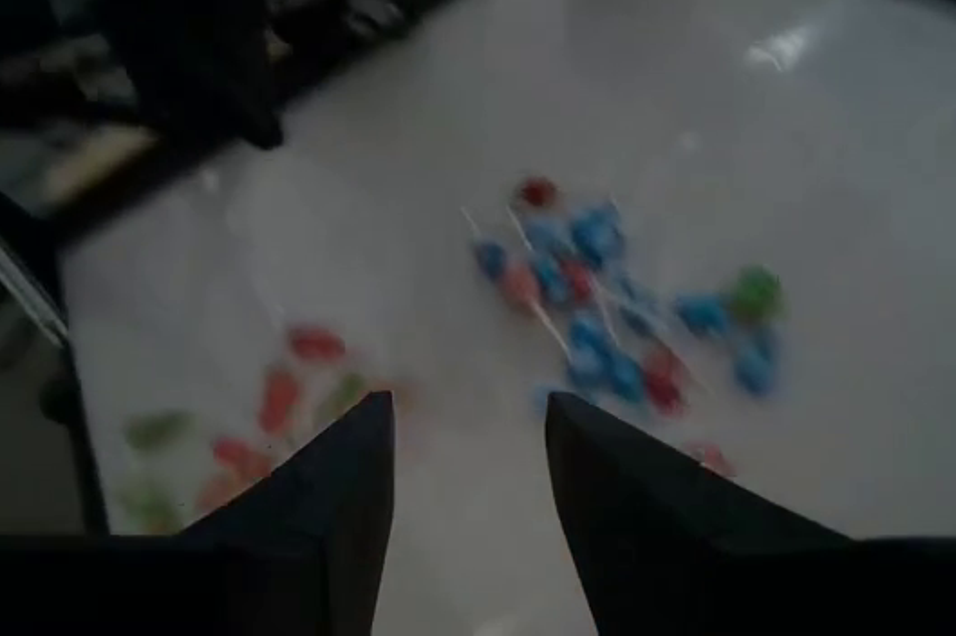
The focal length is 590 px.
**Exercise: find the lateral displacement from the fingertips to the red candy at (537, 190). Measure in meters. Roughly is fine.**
right 0.08 meters

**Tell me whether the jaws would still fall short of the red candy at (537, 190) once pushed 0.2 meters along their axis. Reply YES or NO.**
YES

